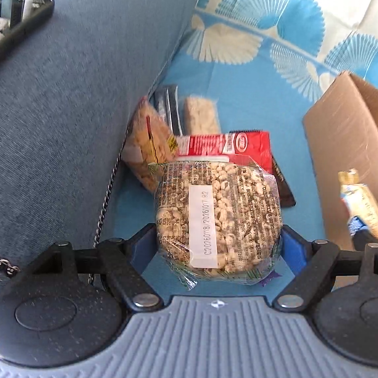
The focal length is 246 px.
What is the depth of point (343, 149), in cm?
31.8
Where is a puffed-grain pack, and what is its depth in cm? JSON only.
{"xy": [217, 219], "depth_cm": 12.7}
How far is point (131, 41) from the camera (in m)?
0.18
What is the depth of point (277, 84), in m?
0.47
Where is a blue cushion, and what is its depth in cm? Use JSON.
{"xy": [61, 113], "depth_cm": 10.9}
